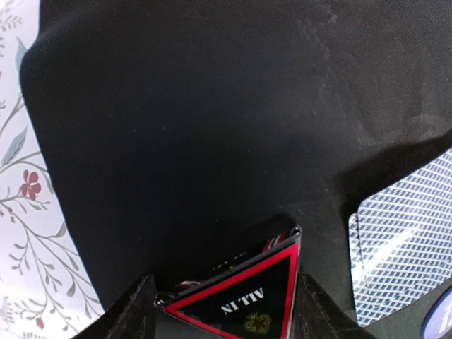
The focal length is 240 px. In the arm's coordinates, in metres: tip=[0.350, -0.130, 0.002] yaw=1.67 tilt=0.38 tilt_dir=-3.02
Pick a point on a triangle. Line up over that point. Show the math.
Triangle: pixel (248, 305)
Where the gripper would land: (225, 288)
Gap right in the image ≈ 0.010 m
Gap up in the image ≈ -0.002 m
Image right, in the arm's axes = (cos(yaw), sin(yaw)) = (cos(1.67), sin(1.67)) = (-0.099, 0.995)
Image up, in the arm's axes = (-sin(yaw), cos(yaw)) = (-0.995, -0.099)
Move = gap right × image right + gap up × image up = 0.010 × (-0.099, 0.995) + (-0.002) × (-0.995, -0.099) = (0.001, 0.010) m
Target = tip + move = (0.350, -0.130) + (0.001, 0.010) = (0.351, -0.120) m
Distance to move = √(0.001² + 0.010²) = 0.010 m
Lined up to begin with (within 0.02 m)? 0.010 < 0.02, so yes
